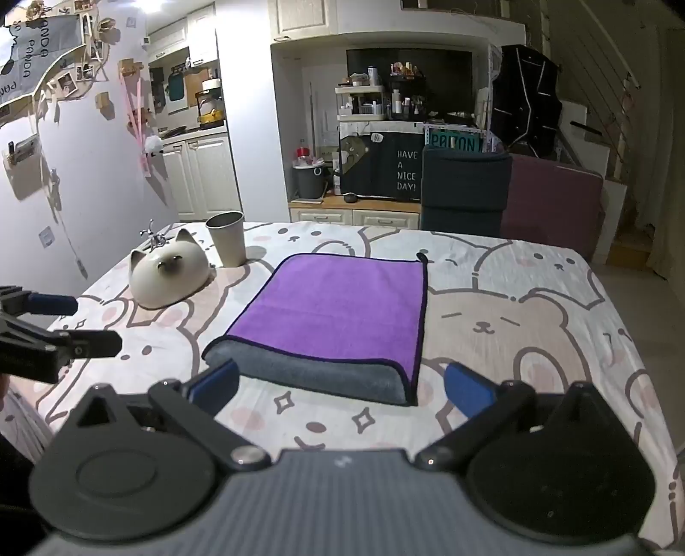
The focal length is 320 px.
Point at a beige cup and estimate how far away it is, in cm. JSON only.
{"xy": [231, 248], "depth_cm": 63.2}
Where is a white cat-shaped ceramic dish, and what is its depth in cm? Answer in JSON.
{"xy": [162, 276], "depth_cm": 52.9}
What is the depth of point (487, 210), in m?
1.235
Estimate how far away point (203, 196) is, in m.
2.547
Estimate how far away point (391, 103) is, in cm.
190.9
